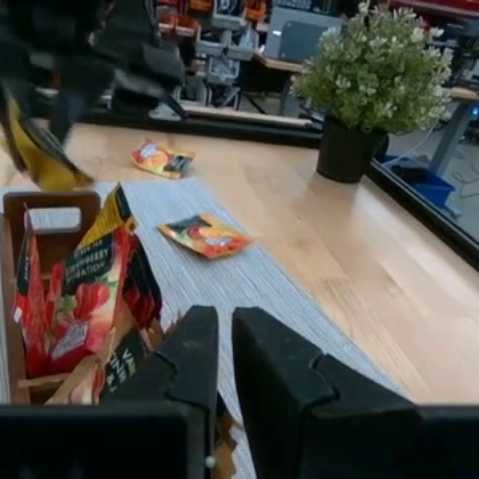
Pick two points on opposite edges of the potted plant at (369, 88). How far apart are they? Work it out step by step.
Real size: about 15.8 cm
Endpoints: (327, 31), (402, 132)
Apparent size = sqrt((402 - 327)^2 + (132 - 31)^2) = 126 px
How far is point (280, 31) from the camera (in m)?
1.962
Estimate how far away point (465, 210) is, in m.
2.691
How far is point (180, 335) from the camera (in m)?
0.083
